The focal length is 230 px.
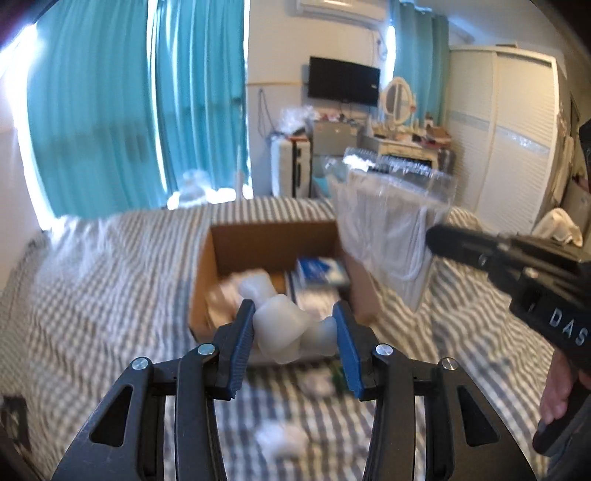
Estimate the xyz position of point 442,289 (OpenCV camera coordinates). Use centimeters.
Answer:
(28.7, 7.7, 36.6)

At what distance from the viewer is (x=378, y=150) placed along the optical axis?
1804mm

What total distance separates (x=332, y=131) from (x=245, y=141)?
87.4 cm

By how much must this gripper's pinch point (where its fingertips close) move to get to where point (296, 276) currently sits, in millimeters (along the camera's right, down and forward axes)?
(5, 7, 214)

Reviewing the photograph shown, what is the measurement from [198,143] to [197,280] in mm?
2146

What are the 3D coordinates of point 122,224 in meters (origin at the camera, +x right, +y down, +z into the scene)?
(-0.466, -0.066, 0.493)

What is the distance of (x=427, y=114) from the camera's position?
74.55 inches

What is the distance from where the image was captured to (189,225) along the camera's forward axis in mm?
504

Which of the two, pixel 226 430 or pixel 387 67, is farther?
pixel 387 67

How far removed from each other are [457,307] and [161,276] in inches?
22.23

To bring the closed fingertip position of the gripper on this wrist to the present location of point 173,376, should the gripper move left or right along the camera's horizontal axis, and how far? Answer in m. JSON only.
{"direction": "left", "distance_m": 0.043}

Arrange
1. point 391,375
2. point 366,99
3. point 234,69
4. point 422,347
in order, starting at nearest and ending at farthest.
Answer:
point 391,375
point 422,347
point 234,69
point 366,99

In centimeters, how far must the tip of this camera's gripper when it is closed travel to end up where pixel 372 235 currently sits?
7.4

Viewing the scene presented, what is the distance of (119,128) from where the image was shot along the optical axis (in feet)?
3.676

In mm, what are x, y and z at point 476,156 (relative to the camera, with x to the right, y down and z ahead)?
(1898, -957, 1635)

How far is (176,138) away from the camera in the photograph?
6.019 ft

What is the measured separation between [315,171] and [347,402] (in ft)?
6.044

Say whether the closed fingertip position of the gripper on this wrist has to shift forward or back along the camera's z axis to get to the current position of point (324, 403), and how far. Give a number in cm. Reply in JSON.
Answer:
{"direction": "forward", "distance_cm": 10.6}

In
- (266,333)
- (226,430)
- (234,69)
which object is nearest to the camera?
(266,333)

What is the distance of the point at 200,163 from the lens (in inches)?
80.80

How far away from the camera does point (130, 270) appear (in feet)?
1.244

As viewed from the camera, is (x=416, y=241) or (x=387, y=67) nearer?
(x=416, y=241)

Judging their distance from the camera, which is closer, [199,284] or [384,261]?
[384,261]

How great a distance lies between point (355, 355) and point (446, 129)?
294.0 centimetres

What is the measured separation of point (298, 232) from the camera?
37.3 centimetres

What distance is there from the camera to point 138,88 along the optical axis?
1.230 m

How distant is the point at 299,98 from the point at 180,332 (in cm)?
214.3
